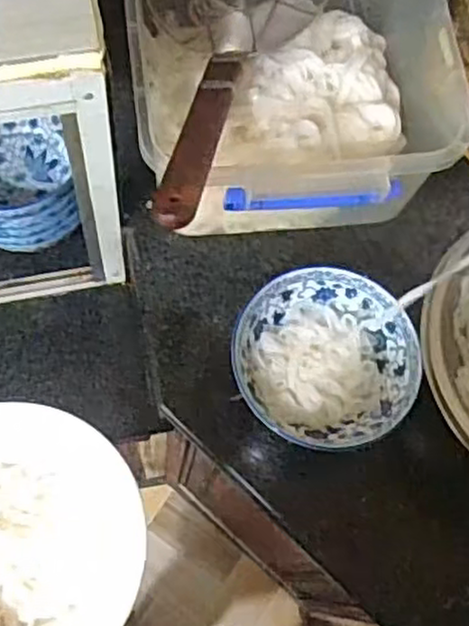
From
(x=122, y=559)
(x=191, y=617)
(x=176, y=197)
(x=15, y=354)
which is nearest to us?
(x=122, y=559)

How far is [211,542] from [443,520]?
0.66 meters

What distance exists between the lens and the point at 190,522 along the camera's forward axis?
1269 mm

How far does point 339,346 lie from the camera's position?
0.68m

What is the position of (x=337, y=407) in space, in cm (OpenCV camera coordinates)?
(9.7, 8.9, 66.9)

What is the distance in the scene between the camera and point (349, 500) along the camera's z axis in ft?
2.29

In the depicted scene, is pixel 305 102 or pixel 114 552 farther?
pixel 305 102

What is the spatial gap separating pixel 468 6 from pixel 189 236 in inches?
13.52

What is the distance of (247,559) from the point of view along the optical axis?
1.26 meters

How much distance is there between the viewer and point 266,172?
2.302ft

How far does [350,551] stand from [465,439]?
159mm

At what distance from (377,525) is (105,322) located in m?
0.40

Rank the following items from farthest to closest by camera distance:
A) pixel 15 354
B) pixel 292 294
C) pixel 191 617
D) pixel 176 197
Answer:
pixel 191 617, pixel 15 354, pixel 292 294, pixel 176 197

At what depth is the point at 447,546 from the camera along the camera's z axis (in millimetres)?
688

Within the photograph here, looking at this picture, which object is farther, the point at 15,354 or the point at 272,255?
the point at 15,354

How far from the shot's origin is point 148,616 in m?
1.20

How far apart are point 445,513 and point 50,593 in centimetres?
40.0

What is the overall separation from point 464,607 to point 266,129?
1.642 ft

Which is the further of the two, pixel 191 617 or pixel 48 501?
pixel 191 617

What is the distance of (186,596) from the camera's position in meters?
1.23

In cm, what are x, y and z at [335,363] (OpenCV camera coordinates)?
(9.6, 4.8, 67.4)

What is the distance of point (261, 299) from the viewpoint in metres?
0.67

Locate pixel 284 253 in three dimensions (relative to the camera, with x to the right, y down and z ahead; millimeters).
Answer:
(54, -64, 777)
